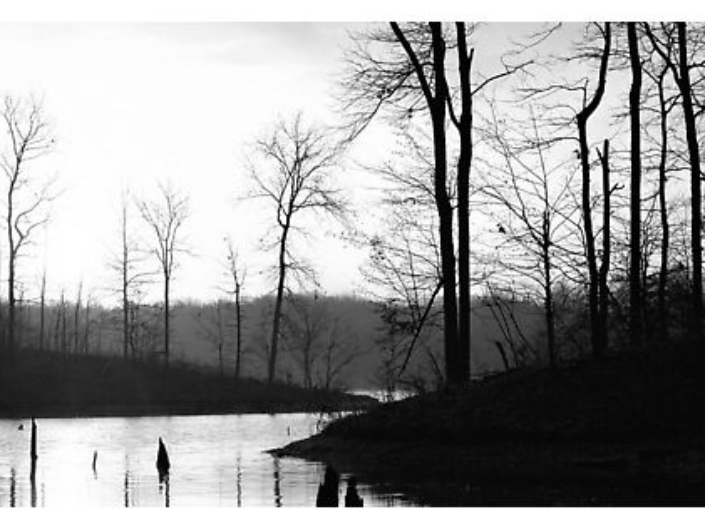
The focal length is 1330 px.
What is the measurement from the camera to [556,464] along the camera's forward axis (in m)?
19.5

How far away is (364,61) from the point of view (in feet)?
96.8

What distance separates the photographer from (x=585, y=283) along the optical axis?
101 ft

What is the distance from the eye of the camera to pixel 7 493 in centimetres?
1908

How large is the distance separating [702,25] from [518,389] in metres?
11.9

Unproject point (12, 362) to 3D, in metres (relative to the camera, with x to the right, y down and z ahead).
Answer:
(-14.60, 4.21, 56.99)

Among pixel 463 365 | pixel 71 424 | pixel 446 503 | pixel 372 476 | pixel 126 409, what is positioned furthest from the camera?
pixel 126 409

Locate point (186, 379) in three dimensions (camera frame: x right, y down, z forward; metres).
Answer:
(-7.47, 5.17, 59.84)

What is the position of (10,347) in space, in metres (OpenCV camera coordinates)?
(-15.14, 3.68, 58.84)

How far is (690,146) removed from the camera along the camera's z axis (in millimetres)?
30598

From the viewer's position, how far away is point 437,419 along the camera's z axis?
2303 centimetres

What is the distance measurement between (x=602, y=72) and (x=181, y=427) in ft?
54.2

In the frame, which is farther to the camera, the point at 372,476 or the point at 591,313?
the point at 591,313

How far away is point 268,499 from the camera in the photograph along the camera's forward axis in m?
17.6

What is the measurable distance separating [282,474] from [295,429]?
15.0 metres

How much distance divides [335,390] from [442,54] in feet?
133

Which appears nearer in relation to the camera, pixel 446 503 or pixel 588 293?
pixel 446 503

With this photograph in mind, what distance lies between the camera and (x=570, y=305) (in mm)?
38597

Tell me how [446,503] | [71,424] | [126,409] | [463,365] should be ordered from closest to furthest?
1. [446,503]
2. [463,365]
3. [71,424]
4. [126,409]

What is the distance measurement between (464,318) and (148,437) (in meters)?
10.0

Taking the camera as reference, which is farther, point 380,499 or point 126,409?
point 126,409

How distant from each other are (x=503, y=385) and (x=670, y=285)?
27.0 feet

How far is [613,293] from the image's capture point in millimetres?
32160
